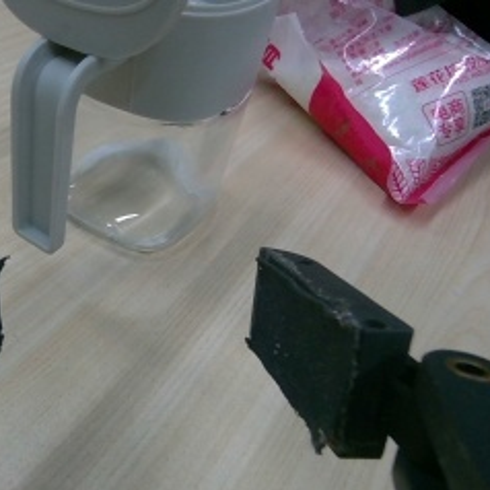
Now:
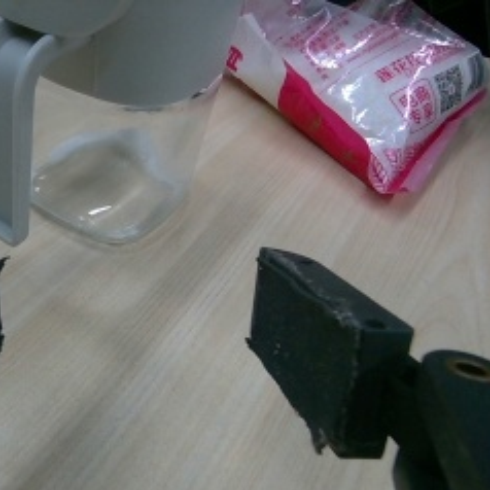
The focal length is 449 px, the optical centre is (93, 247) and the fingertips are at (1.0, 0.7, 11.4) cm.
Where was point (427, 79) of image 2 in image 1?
[463, 92]
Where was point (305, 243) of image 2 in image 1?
[332, 253]
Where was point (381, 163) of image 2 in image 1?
[403, 173]
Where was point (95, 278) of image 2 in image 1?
[126, 285]
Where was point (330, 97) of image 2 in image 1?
[361, 103]
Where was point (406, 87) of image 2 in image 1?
[440, 98]
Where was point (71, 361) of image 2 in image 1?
[103, 364]
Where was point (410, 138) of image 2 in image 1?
[437, 151]
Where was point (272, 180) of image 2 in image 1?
[299, 189]
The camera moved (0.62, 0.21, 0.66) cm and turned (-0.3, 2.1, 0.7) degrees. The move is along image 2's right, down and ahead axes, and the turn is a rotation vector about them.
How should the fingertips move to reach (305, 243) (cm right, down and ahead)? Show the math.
In image 1: (332, 253)
Lens distortion: small
Without the rotation = (332, 253) rotated by (0.3, -2.1, -0.7) degrees = (311, 248)
Shift in x = 311 − 305 = 6 px, too small to triangulate
Estimated depth ≈ 20.8 cm
Right of the camera = (x − centre x) × depth / focal length = (305 − 93) × 20.8 / 449 = 9.8 cm
Down from the camera = (y − centre y) × depth / focal length = (243 − 247) × 20.8 / 449 = -0.2 cm
Offset = (right, down, depth) − fingertips = (9.8, -0.2, 20.8) − (1.0, 0.7, 11.4) = (8.8, -0.9, 9.4) cm
Between the fingers? no
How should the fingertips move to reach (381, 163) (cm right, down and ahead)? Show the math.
In image 1: (403, 173)
Lens distortion: small
Without the rotation = (403, 173) rotated by (0.3, -2.1, -0.7) degrees = (379, 169)
Shift in y = 169 − 163 = 6 px, too small to triangulate
Estimated depth ≈ 23.0 cm
Right of the camera ≈ 15.0 cm
Down from the camera ≈ -4.3 cm
Offset = (right, down, depth) − fingertips = (15.0, -4.3, 23.0) − (1.0, 0.7, 11.4) = (14.0, -5.0, 11.6) cm
Between the fingers? no
